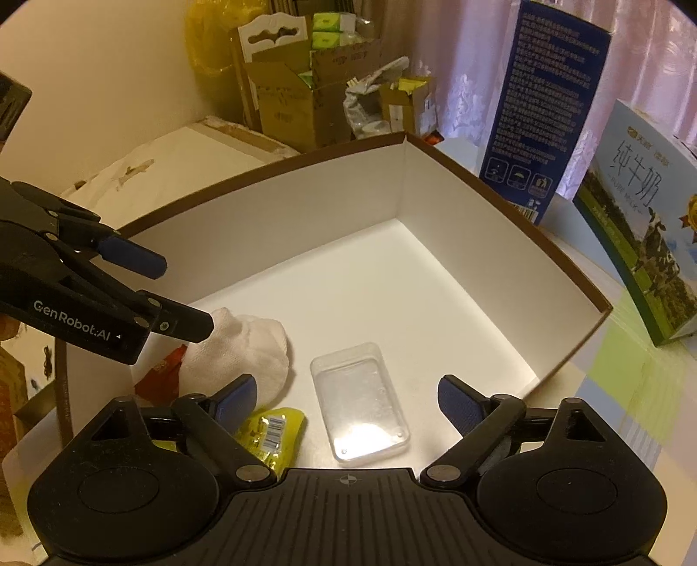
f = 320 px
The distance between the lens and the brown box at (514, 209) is 22.0 centimeters.
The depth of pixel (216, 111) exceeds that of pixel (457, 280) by 94.8 centimeters.
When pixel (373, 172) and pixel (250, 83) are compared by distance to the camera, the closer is pixel (373, 172).
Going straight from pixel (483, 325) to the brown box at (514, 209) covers 11.9 centimeters.
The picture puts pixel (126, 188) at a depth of 95.1 centimeters.
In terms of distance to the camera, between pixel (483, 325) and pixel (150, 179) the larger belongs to pixel (150, 179).
